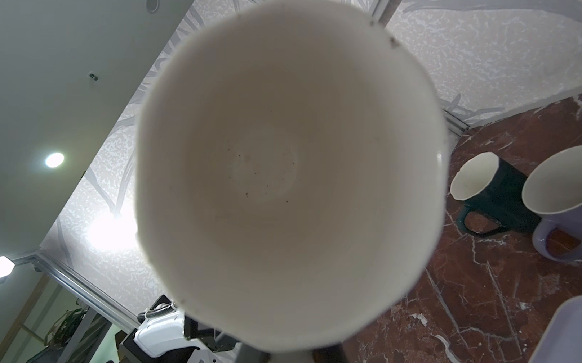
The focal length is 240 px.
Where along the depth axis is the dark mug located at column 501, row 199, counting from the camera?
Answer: I'd say 13.9 in.
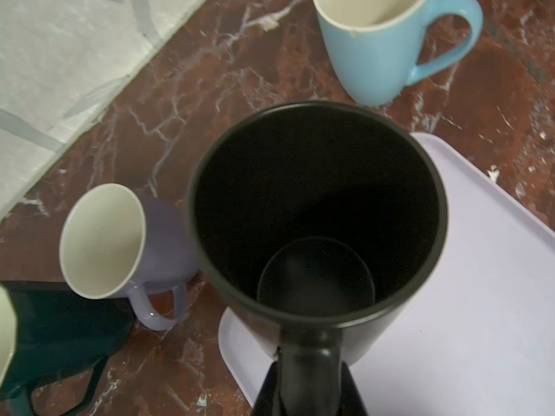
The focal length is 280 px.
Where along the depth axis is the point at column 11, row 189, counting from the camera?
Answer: I'd say 18.1 in.
